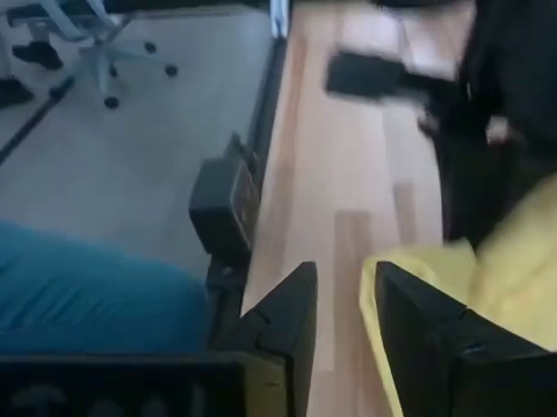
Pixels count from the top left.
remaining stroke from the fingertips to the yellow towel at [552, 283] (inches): 3.7
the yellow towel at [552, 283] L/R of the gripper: right
